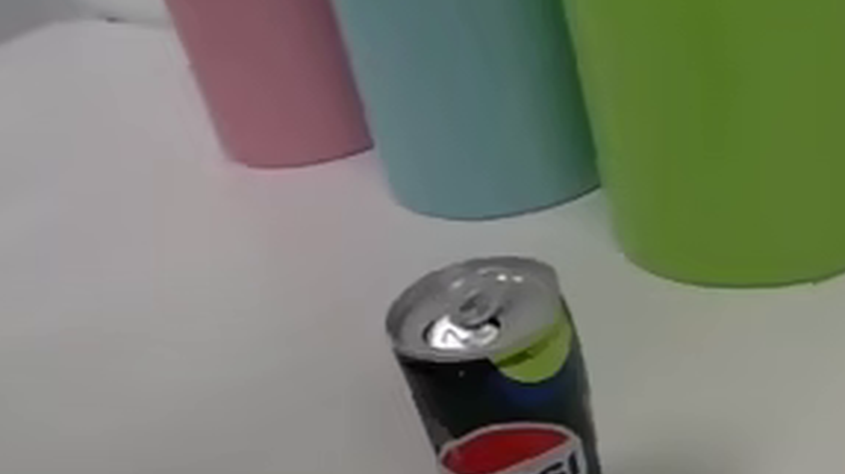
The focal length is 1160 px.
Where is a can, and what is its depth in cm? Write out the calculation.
Location: (496, 375)
Endpoints: (439, 461), (590, 411)
Size in the image = √((590 - 439)² + (461 - 411)²) = 159 px
Actual size ≈ 4.6 cm
Depth = focal length · actual size / size in the image = 1160 · 4.6 / 159 = 33.6 cm
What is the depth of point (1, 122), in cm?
90.3
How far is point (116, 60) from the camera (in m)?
0.986
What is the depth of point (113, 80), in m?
0.936
